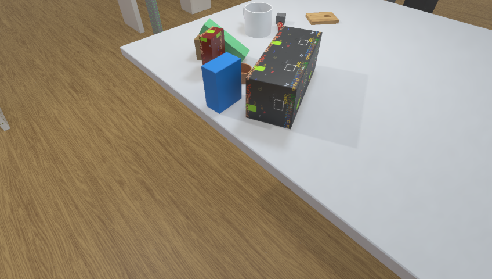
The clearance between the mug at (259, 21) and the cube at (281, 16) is 43 millimeters.
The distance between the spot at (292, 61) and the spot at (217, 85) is 167 millimeters.
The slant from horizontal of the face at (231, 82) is 90°.
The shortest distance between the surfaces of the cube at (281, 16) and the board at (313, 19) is 84 millimeters.
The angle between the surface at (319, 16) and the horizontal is 0°.
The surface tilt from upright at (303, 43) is 90°.
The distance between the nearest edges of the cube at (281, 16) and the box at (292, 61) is 249 millimeters.
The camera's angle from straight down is 44°.
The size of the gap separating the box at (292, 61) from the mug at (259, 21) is 158 millimeters.
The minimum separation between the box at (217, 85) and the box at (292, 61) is 35 millimeters.
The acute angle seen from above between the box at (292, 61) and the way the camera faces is 22°.
